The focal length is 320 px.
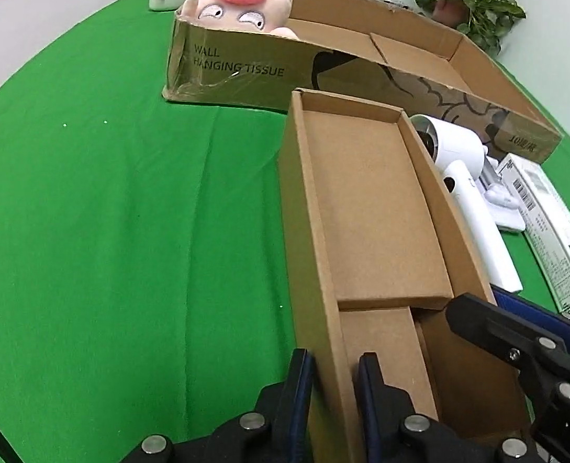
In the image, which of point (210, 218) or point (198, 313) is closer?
point (198, 313)

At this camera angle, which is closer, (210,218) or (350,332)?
(350,332)

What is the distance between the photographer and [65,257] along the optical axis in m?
0.16

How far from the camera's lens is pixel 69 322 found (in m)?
0.14

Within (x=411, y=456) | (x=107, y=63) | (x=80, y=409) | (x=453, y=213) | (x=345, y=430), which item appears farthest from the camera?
(x=107, y=63)

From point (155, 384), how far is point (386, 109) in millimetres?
226

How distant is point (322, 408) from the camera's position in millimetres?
107

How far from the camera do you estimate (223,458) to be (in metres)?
0.06

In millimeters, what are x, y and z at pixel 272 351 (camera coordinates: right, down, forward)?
(-7, 58, 150)

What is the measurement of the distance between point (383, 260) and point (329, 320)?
0.191ft

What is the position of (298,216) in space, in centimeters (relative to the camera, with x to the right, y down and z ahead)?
(0.7, -0.8, 16.1)

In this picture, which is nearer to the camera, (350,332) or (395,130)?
(350,332)

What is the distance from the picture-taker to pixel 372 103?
0.22 m

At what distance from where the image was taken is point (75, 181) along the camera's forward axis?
196 mm

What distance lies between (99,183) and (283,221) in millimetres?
133

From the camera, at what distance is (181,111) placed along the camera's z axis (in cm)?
25.3

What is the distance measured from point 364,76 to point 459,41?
1.391ft

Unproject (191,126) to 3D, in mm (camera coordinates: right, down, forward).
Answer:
(-76, -84, 242)

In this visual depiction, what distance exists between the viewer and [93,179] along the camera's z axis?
0.652 feet

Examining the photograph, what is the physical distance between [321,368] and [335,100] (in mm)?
176

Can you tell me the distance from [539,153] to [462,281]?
0.28 m

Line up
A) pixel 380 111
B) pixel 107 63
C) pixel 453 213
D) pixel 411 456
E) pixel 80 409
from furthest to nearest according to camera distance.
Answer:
1. pixel 107 63
2. pixel 380 111
3. pixel 453 213
4. pixel 80 409
5. pixel 411 456

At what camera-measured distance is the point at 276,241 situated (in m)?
0.19
